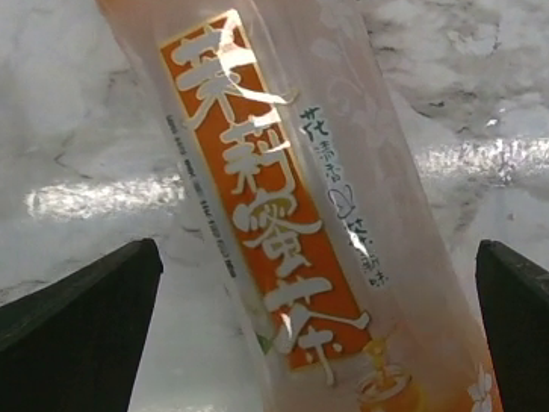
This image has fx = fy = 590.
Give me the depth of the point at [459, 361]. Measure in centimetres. 14.1 centimetres
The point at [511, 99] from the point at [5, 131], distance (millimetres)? 167 millimetres
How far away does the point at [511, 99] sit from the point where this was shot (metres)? 0.190 metres
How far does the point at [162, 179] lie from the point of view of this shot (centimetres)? 19.9 centimetres
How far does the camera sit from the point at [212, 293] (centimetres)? 20.2 centimetres
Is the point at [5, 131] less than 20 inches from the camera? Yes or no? yes
